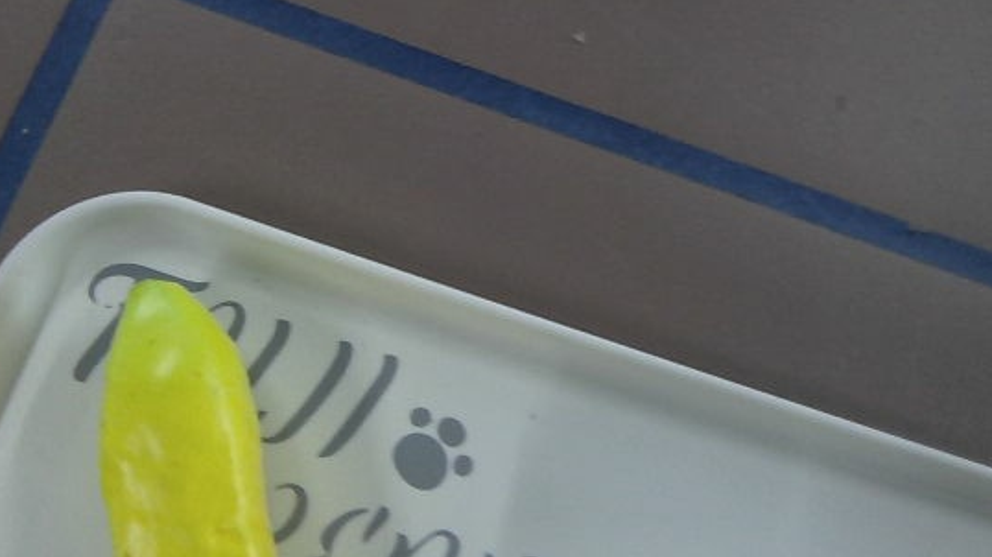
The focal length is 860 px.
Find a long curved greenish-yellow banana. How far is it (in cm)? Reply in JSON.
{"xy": [181, 441], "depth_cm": 17.8}
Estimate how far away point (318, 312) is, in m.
0.21
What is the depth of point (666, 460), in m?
0.22
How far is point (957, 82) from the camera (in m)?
0.25
